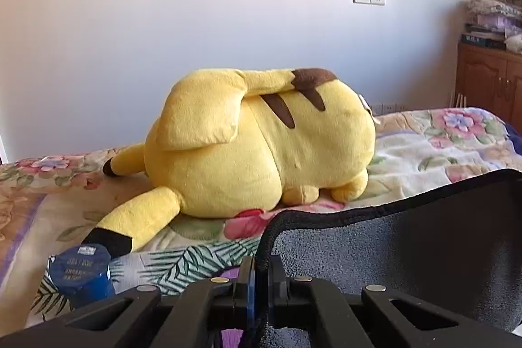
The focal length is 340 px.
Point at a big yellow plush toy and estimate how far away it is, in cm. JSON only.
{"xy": [261, 149], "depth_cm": 48.6}
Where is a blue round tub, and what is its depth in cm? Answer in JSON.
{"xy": [81, 275], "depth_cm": 27.4}
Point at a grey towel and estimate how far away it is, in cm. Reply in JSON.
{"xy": [418, 248], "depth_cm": 17.4}
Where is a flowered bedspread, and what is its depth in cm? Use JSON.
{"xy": [441, 145], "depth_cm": 73.7}
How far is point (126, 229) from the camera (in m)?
0.398
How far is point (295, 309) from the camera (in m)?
0.097
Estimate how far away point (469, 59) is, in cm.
142.8
